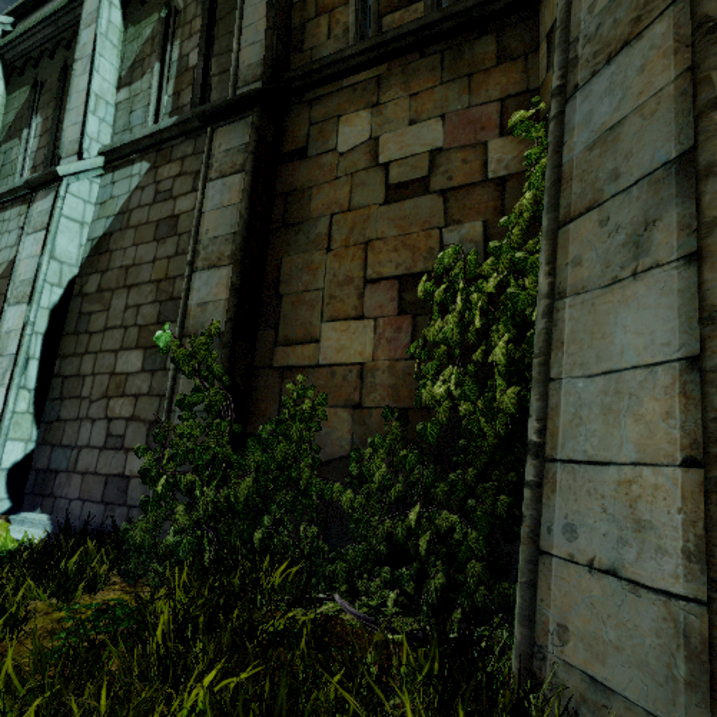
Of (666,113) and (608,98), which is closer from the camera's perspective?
(666,113)

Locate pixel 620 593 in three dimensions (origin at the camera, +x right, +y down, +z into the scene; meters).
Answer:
(0.95, 0.85, 1.71)

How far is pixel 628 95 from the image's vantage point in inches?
85.3

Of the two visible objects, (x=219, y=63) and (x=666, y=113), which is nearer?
(x=666, y=113)

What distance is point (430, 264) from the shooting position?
4.39 m

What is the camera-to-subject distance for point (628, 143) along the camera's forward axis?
2.11 m

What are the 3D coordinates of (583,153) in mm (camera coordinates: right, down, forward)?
(1152, -1055, 2386)

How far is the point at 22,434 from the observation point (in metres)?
6.04

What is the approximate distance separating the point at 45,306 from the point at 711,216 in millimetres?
7451

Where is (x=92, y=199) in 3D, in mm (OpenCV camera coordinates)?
(-4264, -2543, 7169)

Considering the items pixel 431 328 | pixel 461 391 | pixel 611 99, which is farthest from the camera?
pixel 431 328

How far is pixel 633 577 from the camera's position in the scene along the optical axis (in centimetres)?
167

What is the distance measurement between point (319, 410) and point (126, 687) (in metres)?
2.28

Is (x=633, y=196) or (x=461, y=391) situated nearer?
(x=633, y=196)

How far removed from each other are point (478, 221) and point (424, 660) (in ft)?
11.5

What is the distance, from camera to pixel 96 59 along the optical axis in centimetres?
744

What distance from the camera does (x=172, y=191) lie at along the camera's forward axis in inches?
252

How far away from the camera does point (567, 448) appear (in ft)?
6.84

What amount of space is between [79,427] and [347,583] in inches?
171

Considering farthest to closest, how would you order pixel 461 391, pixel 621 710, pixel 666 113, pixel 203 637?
pixel 461 391 > pixel 203 637 > pixel 666 113 > pixel 621 710

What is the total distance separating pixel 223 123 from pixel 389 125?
2.00 metres

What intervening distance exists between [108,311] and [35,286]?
43.4 inches

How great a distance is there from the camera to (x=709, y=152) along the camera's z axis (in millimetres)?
1695
